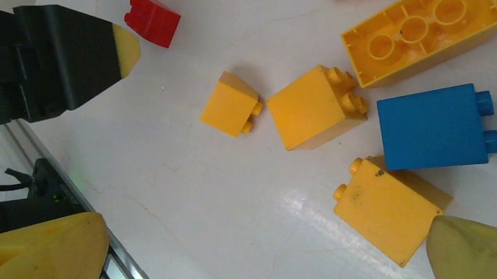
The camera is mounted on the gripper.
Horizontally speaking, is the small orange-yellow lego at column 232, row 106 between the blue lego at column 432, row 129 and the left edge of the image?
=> yes
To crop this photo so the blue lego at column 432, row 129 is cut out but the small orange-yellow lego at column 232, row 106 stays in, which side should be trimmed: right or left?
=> right
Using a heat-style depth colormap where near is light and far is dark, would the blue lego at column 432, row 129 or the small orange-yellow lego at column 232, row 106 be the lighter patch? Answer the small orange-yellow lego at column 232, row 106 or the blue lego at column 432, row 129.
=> the blue lego
